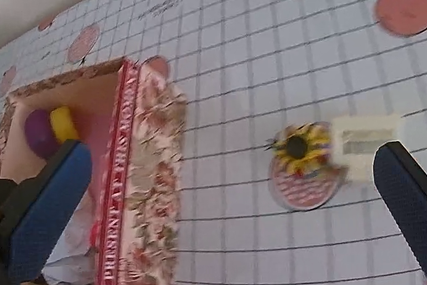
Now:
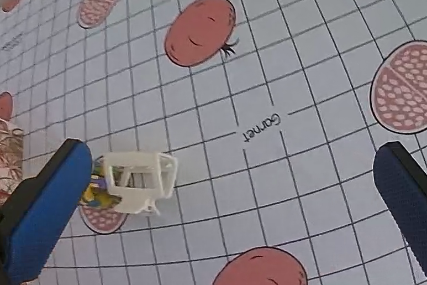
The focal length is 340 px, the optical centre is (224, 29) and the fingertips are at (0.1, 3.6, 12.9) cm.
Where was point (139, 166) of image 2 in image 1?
[367, 132]
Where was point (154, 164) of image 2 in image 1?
[395, 127]
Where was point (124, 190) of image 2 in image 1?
[353, 158]
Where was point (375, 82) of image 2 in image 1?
out of view
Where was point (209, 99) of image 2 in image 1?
out of view
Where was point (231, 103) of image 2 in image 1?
out of view
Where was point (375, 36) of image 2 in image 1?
out of view
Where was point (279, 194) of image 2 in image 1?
out of view
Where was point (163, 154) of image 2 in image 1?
[397, 118]
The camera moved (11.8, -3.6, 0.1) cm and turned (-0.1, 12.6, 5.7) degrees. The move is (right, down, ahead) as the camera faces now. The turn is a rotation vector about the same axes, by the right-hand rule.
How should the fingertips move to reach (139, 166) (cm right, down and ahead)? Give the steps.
Match in image 1: (367, 132)
Lens distortion: too large to triangulate
Depth by eye ≈ 22.1 cm
Right of the camera ≈ -6.0 cm
Down from the camera ≈ 9.7 cm
Offset = (right, down, depth) − fingertips = (-6.0, 9.7, 22.1) − (0.1, 3.6, 12.9) = (-6.1, 6.1, 9.2) cm
Between the fingers? no
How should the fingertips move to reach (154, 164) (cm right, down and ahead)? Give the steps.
Match in image 1: (395, 127)
Lens distortion: too large to triangulate
Depth by eye ≈ 21.9 cm
Right of the camera ≈ -4.9 cm
Down from the camera ≈ 9.3 cm
Offset = (right, down, depth) − fingertips = (-4.9, 9.3, 21.9) − (0.1, 3.6, 12.9) = (-5.0, 5.7, 9.0) cm
Between the fingers? no
